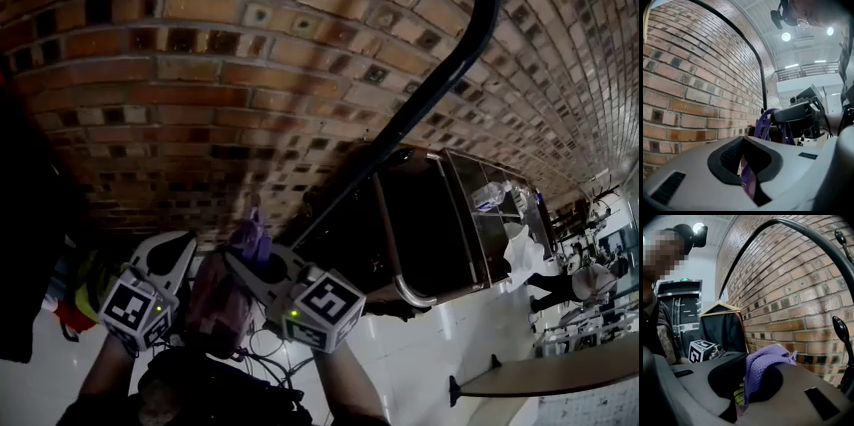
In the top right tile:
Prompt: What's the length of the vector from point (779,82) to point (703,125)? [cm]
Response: 402.2 centimeters

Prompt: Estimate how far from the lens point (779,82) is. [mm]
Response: 3409 millimeters

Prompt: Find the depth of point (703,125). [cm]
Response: 25.4 centimeters

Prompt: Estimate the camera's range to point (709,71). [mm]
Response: 292 millimeters

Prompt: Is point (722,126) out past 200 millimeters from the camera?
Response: Yes

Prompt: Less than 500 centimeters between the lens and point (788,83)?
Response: Yes

